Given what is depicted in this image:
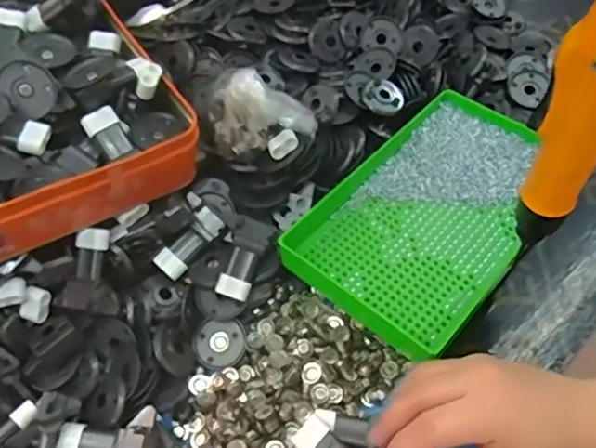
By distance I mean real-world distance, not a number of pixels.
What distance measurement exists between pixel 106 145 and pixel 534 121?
29.7 cm

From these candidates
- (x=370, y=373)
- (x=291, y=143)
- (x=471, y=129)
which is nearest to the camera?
(x=370, y=373)

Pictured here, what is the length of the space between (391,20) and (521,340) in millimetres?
334

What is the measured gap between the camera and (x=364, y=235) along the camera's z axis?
19.15 inches

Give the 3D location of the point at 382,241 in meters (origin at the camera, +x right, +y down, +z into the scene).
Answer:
(0.070, 0.014, 0.482)

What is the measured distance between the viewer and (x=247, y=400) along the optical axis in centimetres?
43.1

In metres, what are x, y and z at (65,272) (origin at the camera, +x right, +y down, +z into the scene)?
(-0.181, 0.038, 0.450)

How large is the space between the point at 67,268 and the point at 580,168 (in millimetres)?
369

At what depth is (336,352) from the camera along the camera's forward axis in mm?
443

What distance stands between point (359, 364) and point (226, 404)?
106 mm

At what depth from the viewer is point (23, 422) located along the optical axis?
1.291 ft

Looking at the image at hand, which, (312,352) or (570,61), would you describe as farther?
(312,352)

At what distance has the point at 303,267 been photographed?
44.0 centimetres

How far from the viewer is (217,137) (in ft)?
1.621

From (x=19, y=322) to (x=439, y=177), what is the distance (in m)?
0.366

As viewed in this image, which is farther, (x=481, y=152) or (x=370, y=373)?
(x=481, y=152)

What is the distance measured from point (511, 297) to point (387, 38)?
285mm

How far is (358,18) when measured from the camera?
59.2cm

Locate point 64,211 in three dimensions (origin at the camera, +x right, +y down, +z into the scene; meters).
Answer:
(-0.165, -0.009, 0.408)

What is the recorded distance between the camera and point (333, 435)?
15.51 inches

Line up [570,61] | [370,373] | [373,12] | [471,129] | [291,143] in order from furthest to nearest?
[373,12] > [471,129] > [291,143] > [370,373] > [570,61]

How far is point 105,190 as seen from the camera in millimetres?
418

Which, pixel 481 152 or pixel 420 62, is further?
pixel 420 62
